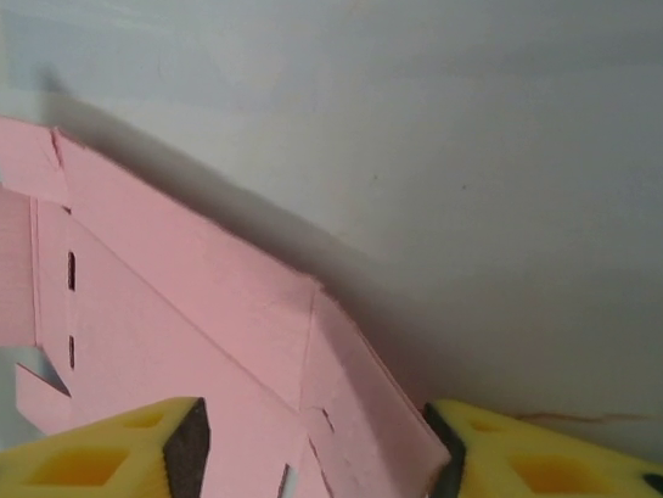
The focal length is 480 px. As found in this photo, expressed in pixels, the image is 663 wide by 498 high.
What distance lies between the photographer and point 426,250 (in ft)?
0.30

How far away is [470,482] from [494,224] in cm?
4.0

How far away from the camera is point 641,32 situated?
65mm

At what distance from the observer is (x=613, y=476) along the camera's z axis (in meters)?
0.06

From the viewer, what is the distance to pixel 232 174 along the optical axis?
0.13 meters

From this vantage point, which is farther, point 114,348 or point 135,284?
point 114,348

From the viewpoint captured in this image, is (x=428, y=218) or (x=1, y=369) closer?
(x=428, y=218)

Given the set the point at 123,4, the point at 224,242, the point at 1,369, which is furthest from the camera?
the point at 1,369

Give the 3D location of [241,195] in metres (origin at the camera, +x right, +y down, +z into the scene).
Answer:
(-0.024, -0.014, 0.125)

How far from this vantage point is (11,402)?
0.33m

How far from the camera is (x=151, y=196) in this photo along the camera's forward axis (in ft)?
0.46

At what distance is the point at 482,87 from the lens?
0.262 feet

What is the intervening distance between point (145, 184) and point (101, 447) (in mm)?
93

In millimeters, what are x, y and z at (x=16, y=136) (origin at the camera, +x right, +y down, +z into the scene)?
(-127, -45, 185)

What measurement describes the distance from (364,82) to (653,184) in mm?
53

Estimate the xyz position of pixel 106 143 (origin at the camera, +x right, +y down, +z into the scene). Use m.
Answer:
(-0.084, -0.040, 0.174)

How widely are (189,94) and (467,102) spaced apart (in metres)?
0.09

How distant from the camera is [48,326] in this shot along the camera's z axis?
237 millimetres

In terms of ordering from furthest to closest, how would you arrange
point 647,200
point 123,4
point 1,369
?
point 1,369, point 123,4, point 647,200

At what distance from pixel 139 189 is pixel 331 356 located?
0.09m

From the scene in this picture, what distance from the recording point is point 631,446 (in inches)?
2.87

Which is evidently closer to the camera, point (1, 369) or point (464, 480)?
point (464, 480)

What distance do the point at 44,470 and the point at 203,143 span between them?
93 mm
